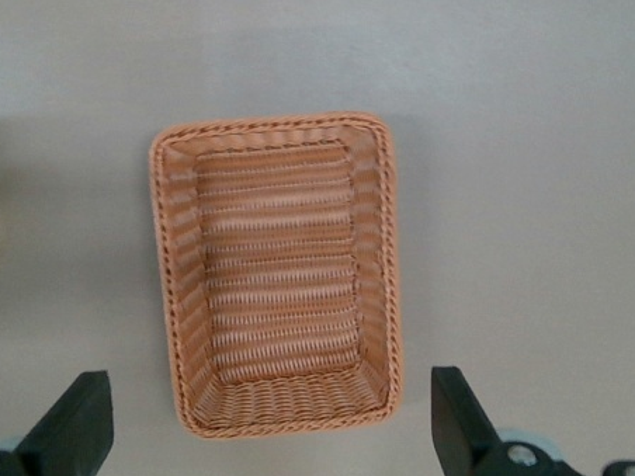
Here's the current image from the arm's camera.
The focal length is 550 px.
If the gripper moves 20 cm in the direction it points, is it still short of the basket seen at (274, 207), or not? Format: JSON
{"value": true}
